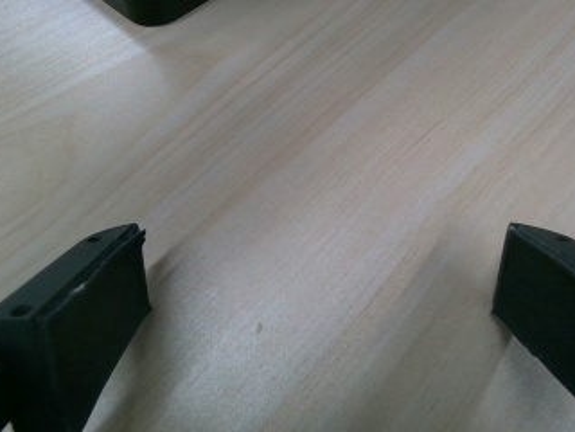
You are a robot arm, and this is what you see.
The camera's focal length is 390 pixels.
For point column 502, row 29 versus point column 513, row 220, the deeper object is point column 502, row 29.
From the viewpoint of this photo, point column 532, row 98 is 0.134 metres away.
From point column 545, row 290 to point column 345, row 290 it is 0.045 metres.
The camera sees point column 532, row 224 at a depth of 0.112 metres.
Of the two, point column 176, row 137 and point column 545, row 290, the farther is point column 176, row 137.
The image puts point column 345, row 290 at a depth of 0.102 metres.
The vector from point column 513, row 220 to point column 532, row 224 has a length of 0.006 metres.
